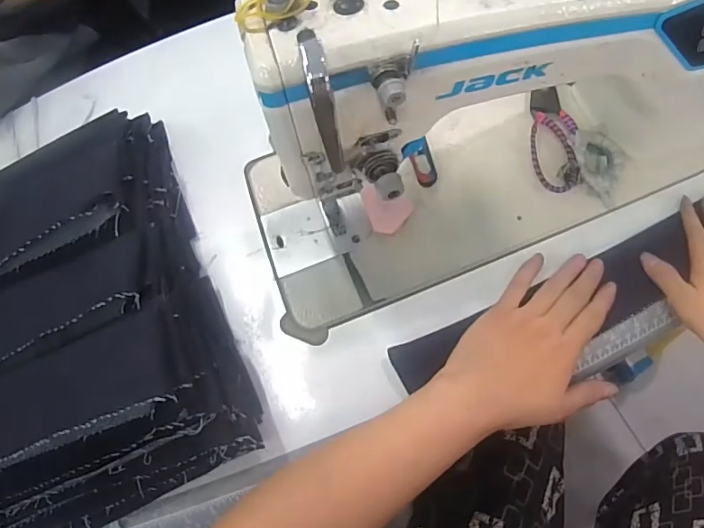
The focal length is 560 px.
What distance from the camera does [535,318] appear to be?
0.40 metres

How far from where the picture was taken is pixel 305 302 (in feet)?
1.48

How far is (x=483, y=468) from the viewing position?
50.0cm

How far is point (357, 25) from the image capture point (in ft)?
0.91

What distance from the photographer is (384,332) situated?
0.43 meters

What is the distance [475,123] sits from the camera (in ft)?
1.66

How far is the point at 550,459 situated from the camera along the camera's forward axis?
0.52 meters

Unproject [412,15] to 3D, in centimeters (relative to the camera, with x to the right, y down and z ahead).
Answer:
(2.7, -13.2, 27.7)

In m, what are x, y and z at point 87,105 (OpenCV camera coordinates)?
(-0.314, -0.166, 0.567)

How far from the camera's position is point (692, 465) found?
52.2 cm

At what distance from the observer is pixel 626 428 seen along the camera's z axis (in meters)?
0.97
